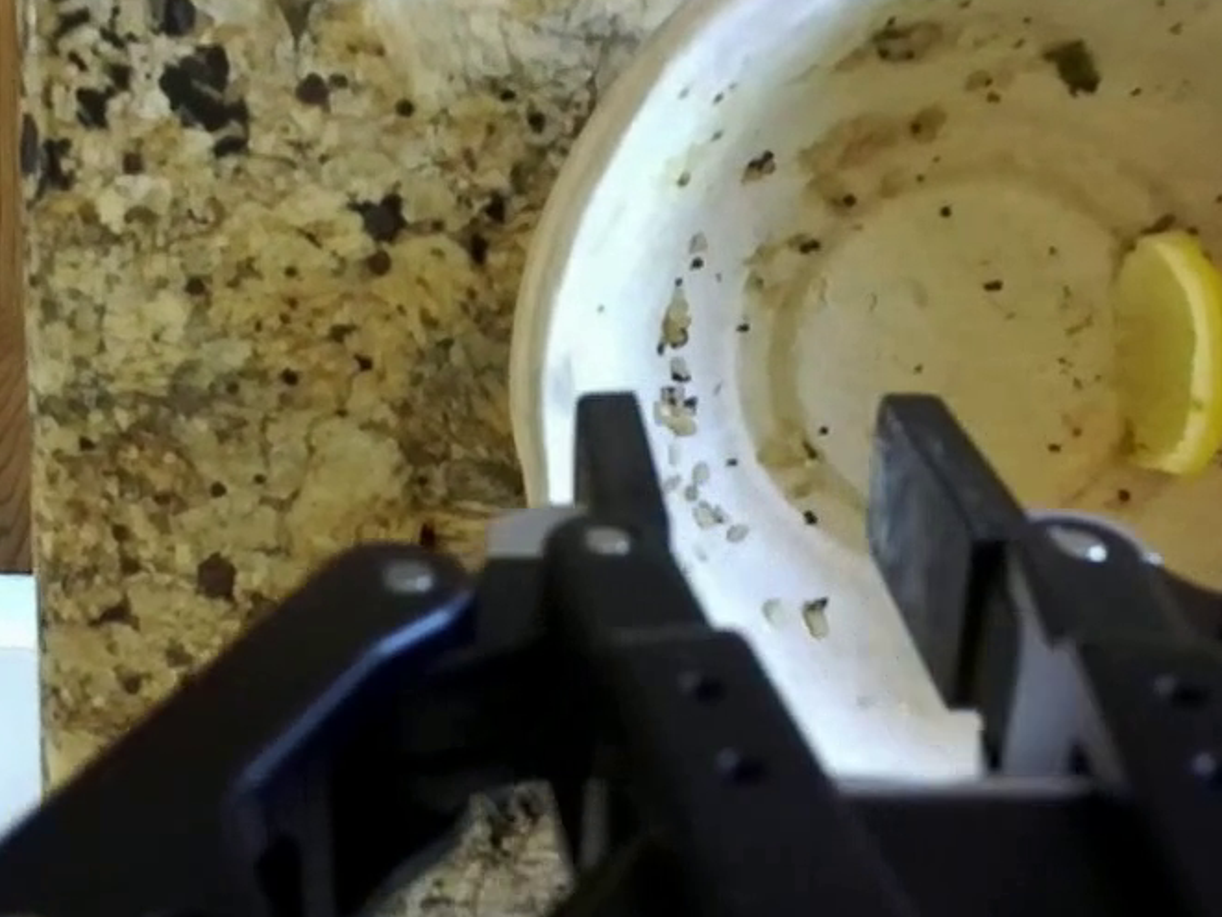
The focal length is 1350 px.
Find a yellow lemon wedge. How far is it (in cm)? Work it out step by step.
Pixel: (1174, 313)
Endpoints: (1173, 231), (1179, 473)
Span in pixels = √((1179 − 1173)² + (473 − 231)²) = 242 px
Physical span ≈ 5.4 cm
Distance from the camera = focal length × physical span ÷ span in pixels = 1350 × 5.4 ÷ 242 = 30.1 cm
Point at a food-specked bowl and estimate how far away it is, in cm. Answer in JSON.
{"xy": [1093, 39], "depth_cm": 28.6}
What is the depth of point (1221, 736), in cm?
9.2
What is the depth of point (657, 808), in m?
0.09
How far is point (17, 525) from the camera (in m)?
1.31
